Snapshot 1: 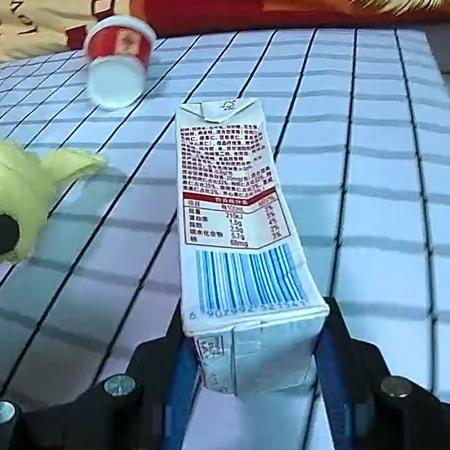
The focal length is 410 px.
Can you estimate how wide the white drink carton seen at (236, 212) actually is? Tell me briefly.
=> My estimate is 35mm.
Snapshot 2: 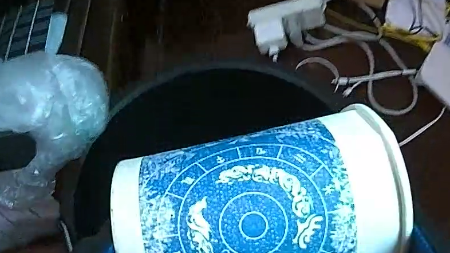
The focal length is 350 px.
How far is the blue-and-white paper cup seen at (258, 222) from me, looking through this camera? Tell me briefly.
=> 88mm.
